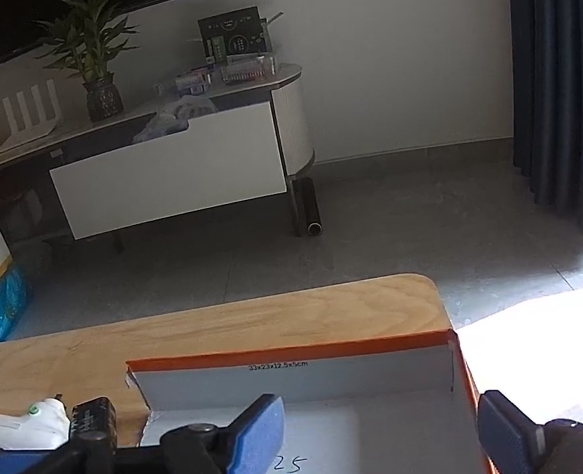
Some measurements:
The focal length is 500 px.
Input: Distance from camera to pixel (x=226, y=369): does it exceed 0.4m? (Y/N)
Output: N
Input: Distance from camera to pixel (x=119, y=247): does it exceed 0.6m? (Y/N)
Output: Y
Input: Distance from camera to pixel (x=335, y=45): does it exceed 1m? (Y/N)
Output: Y
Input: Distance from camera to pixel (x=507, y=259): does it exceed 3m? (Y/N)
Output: N
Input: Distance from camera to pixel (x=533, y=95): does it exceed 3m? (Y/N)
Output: N
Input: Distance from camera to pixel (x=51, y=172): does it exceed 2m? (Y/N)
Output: N
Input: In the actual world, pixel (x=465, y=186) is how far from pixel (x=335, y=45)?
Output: 0.58m
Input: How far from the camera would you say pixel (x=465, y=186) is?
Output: 1.45m
